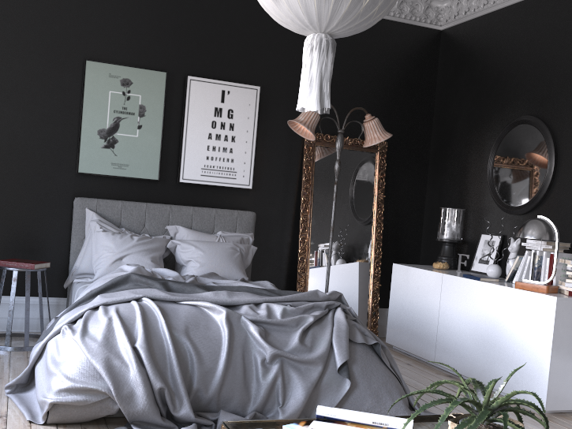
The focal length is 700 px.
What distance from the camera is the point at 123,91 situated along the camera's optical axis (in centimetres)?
674

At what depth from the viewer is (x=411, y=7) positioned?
7799mm

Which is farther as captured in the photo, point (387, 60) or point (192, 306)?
point (387, 60)

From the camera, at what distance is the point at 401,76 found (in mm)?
7865

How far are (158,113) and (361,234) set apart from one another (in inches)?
99.0

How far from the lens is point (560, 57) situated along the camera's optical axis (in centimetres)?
620

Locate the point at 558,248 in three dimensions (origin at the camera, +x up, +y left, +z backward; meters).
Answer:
(-0.26, -2.08, -5.35)

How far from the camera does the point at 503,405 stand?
208cm

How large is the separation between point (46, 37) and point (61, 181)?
1.33 metres

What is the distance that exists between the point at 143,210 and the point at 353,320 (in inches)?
105

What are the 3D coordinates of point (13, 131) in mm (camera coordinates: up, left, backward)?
(762, 2504, -6450)

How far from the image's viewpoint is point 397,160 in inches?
311

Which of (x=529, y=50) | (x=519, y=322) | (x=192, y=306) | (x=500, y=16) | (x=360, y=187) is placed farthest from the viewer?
(x=360, y=187)

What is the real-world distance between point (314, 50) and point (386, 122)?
4.44 meters

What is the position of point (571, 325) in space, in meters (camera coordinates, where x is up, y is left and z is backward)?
(-0.82, -2.11, -5.14)

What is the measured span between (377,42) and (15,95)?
12.5 feet

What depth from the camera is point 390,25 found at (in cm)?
779

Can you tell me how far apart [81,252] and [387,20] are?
412cm

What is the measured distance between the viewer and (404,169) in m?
7.93

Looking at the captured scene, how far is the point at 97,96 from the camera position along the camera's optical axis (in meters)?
6.66

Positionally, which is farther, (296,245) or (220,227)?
(296,245)

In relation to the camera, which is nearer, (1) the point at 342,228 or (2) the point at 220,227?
(2) the point at 220,227

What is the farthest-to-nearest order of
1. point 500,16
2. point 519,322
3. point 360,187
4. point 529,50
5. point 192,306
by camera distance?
point 360,187 → point 500,16 → point 529,50 → point 519,322 → point 192,306
